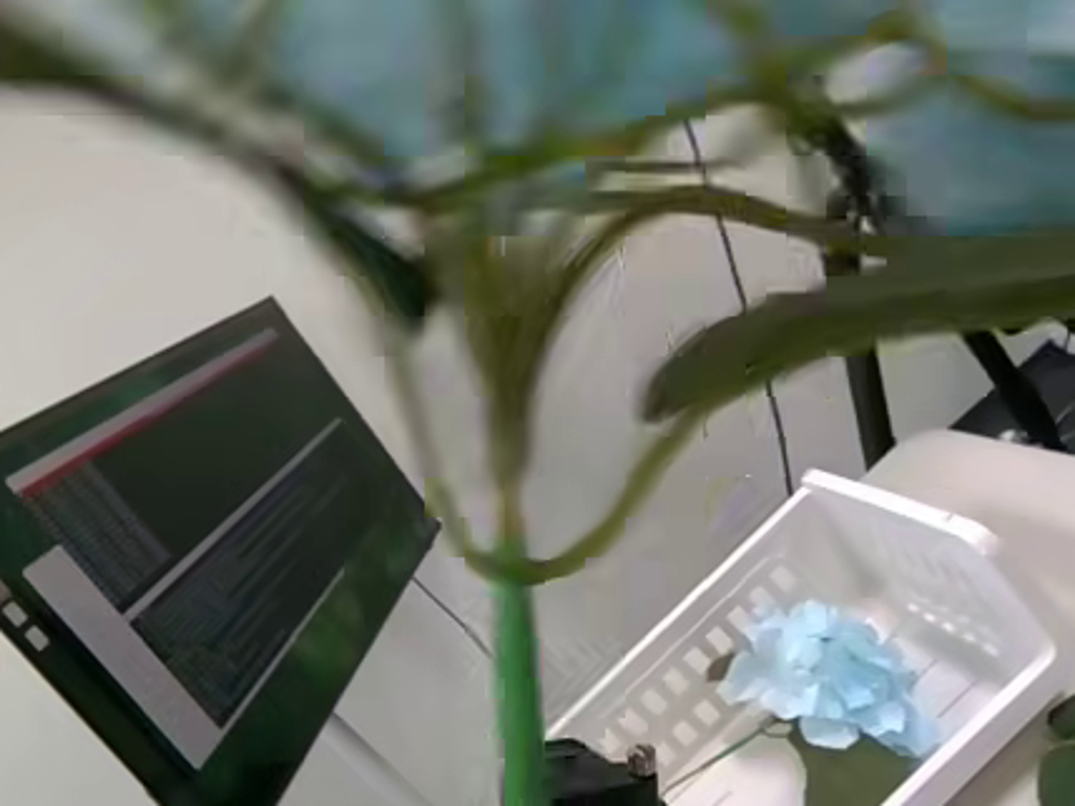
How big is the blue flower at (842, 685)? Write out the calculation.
Actual span ~ 13.8 cm
Edges: (748, 637), (936, 733)
Span in the image = sqrt((936 - 748)**2 + (733 - 637)**2) = 211 px
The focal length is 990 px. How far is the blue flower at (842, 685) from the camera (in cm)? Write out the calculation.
Depth = focal length * actual span / span in the image = 990 * 13.8 / 211 = 64.7 cm
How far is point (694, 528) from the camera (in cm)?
228.2
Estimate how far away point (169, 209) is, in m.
1.904
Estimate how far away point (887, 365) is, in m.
2.397
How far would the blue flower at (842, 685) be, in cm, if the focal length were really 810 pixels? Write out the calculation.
Depth = focal length * actual span / span in the image = 810 * 13.8 / 211 = 53.0 cm
